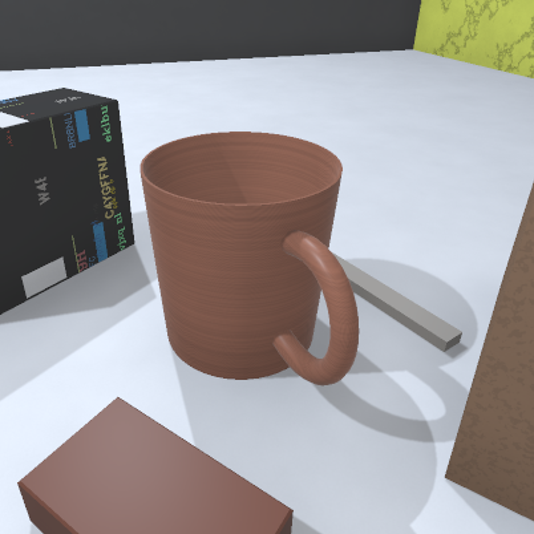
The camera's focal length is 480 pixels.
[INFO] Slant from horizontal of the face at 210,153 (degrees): 87 degrees
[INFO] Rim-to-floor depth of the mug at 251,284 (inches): 3.4 inches
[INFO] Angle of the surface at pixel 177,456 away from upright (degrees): 90 degrees
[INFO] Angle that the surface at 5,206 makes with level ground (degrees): 90 degrees
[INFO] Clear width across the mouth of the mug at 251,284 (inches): 3.3 inches
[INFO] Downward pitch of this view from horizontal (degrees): 33 degrees
